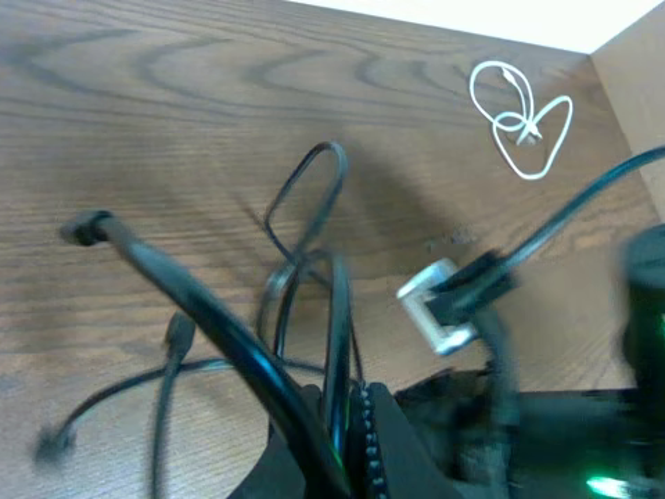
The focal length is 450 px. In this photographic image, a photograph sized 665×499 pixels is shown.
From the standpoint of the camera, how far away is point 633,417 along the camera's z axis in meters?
0.18

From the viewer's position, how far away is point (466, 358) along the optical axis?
47.0 centimetres

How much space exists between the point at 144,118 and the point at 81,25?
0.315ft

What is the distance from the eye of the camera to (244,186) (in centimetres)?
41.3

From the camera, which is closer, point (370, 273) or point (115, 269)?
point (115, 269)

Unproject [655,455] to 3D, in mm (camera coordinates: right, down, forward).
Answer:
(126, 80, 169)

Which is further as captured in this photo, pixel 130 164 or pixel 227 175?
pixel 227 175

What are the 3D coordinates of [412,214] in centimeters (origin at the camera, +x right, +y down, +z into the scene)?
(8.8, -3.9, 49.7)

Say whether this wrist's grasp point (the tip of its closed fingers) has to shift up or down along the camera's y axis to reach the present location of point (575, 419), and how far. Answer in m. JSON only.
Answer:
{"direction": "down", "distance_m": 0.041}

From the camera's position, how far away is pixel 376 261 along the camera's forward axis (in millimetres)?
456

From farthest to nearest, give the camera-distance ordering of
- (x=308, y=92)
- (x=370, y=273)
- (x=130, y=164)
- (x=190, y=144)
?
(x=308, y=92) > (x=370, y=273) > (x=190, y=144) > (x=130, y=164)

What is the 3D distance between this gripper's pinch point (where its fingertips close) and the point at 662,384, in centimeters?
13.0

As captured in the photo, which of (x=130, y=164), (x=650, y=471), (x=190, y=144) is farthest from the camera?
(x=190, y=144)

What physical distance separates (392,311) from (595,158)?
0.50 metres

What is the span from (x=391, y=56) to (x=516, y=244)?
284 mm

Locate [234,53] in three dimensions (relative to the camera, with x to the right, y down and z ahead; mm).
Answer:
(-97, -196, 452)

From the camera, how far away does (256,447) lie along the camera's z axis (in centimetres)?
35.0

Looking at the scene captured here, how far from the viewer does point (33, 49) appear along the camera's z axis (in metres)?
0.36

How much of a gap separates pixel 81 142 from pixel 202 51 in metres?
0.15

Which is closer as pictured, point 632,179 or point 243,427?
point 243,427

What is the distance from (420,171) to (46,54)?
1.228ft

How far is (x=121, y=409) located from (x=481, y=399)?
0.25m

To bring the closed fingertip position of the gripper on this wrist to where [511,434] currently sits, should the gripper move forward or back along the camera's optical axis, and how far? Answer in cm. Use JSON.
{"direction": "forward", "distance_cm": 10.2}

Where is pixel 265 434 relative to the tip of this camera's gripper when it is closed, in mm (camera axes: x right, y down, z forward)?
(-55, 112, 260)

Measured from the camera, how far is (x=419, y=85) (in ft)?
1.86

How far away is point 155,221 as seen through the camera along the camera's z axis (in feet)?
1.21

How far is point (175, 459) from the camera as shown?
1.059ft
